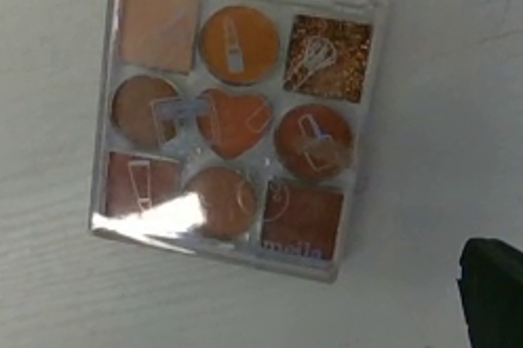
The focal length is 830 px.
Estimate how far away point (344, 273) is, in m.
0.21
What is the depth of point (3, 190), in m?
0.23
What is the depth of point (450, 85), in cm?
19.4
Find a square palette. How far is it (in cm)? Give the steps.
Position in the image: (235, 79)
Endpoints: (103, 100), (361, 139)
Size in the image = sqrt((361 - 103)^2 + (139 - 100)^2) = 261 px
True size ≈ 6.5 cm
Distance = focal length * true size / size in the image = 830 * 6.5 / 261 = 20.7 cm
